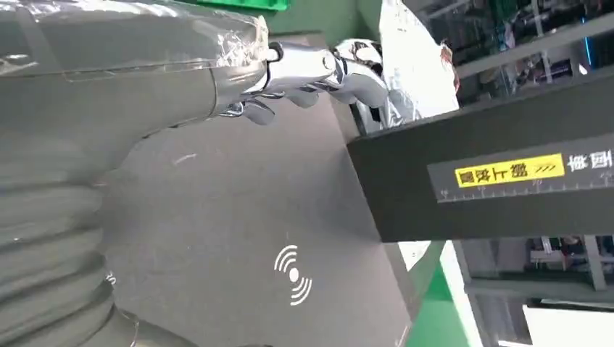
In this picture, how far from the camera is the point at <342, 303>?
(a) 0.472 metres
(b) 0.324 metres
(c) 0.222 metres
(b) 0.324 metres
Let me check the distance from the point at <433, 195> to the point at <537, 182>.
(a) 0.098 metres
(b) 0.210 metres
(c) 0.449 metres
(d) 0.046 metres
(a) 0.098 metres
The point at <185, 245> — depth?
(a) 0.678 metres
(b) 0.455 metres
(c) 0.205 metres
(d) 0.306 metres
(c) 0.205 metres
What's the distance to the point at <433, 195> from the camera position?
(a) 0.558 metres
(b) 0.215 metres
(c) 0.346 metres
(d) 0.899 metres
(c) 0.346 metres
From this vantage point, how far off is the point at <333, 281>?
(a) 0.068 metres
(b) 0.320 metres
(c) 0.191 metres
(d) 0.114 metres
(b) 0.320 metres
Which is at a greater distance from the camera, the point at <167, 311> or the point at <480, 172>?
(a) the point at <480, 172>
(b) the point at <167, 311>
(a) the point at <480, 172>
For this image, determine the depth of the point at <537, 182>.
(a) 0.284 metres
(b) 0.496 metres
(a) 0.284 metres
